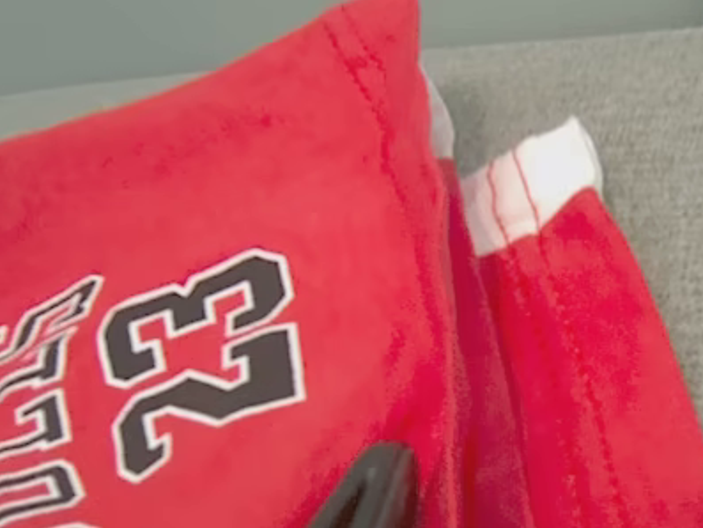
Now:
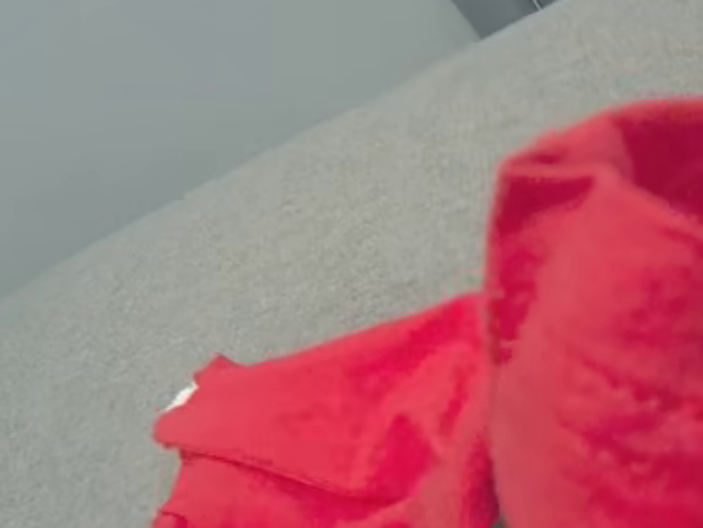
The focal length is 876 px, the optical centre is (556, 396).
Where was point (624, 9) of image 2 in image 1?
out of view
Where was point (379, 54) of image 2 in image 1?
out of view
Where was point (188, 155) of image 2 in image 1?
out of view
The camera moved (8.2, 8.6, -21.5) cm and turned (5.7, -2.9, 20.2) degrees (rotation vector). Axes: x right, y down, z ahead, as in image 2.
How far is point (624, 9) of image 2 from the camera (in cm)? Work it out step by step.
Same point in image 1: out of view, so can't triangulate
Depth ≈ 32.5 cm
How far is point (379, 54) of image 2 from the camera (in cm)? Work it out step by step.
Same point in image 1: out of view, so can't triangulate
Depth ≈ 67.9 cm
